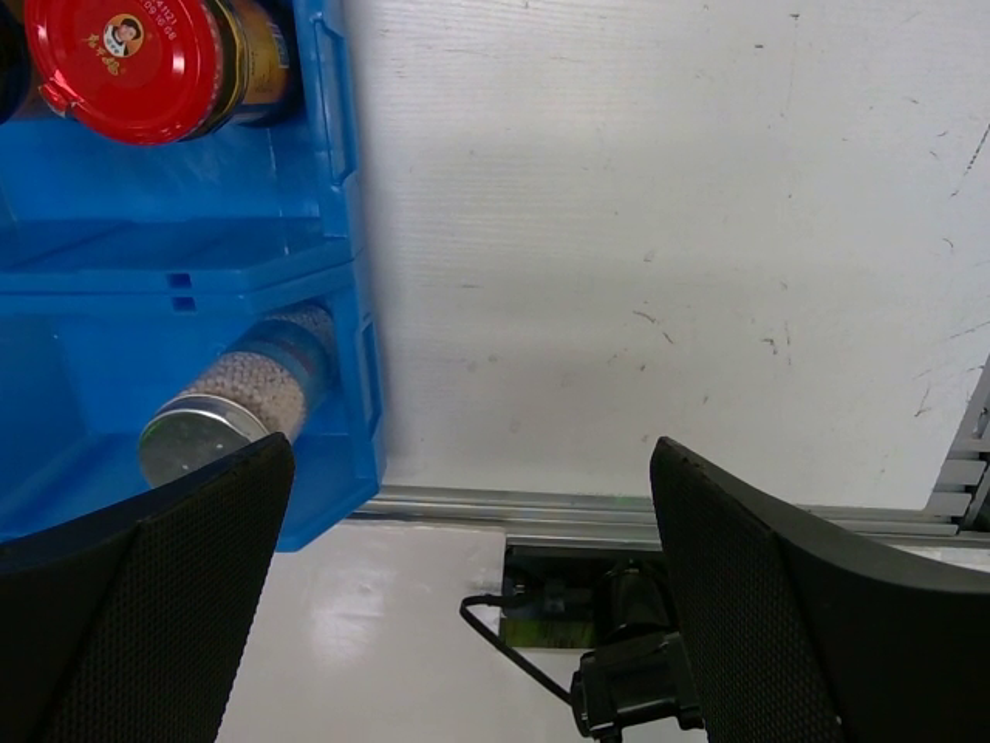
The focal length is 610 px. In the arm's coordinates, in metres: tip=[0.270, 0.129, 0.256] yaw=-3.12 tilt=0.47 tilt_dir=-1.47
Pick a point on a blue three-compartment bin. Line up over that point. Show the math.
Blue three-compartment bin: at (146, 254)
Where the gripper would land: (503, 244)
Error right in the picture ≈ -0.176 m
Error up in the picture ≈ 0.010 m
Picture right, in the arm's axes = (cos(yaw), sin(yaw)) = (cos(-3.12), sin(-3.12)) = (-1.000, -0.022)
Picture up, in the arm's axes = (-sin(yaw), cos(yaw)) = (0.022, -1.000)
Move = error right * picture right + error up * picture up = -0.176 * (-1.000, -0.022) + 0.010 * (0.022, -1.000) = (0.176, -0.006) m
Goal = tip + move = (0.270, 0.129) + (0.176, -0.006) = (0.446, 0.123) m
Length of the move = sqrt(0.176^2 + (-0.006)^2) = 0.176 m
Lined up to begin with (within 0.02 m)? 0.176 >= 0.02, so no
